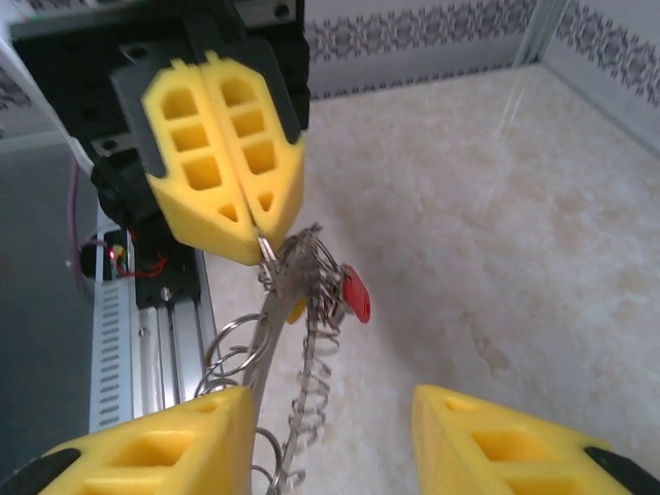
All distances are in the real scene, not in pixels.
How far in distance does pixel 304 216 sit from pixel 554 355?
0.340 metres

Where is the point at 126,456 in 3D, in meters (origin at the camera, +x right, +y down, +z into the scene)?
(-0.033, 0.034, 0.066)

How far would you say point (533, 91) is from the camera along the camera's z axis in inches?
29.55

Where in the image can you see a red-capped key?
(356, 294)

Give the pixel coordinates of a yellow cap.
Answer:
(297, 308)

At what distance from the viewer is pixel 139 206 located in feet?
1.334

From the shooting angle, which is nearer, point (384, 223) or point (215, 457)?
point (215, 457)

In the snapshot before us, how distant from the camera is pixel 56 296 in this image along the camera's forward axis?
467mm

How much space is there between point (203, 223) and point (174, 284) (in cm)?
37.9

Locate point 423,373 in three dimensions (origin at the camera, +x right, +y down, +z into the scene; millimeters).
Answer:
(96, 126, 420)

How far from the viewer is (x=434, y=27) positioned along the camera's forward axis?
75.6 cm

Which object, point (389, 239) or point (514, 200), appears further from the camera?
point (514, 200)

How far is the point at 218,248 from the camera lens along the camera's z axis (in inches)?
5.23

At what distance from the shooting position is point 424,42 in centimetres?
77.5

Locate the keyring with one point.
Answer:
(276, 309)

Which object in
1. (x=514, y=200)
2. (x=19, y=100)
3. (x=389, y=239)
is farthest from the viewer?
(x=19, y=100)

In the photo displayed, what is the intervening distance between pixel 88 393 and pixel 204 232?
0.370 meters

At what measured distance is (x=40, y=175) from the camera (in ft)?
1.933

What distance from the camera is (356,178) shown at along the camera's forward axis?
59.8 centimetres

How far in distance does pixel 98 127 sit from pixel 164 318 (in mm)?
336
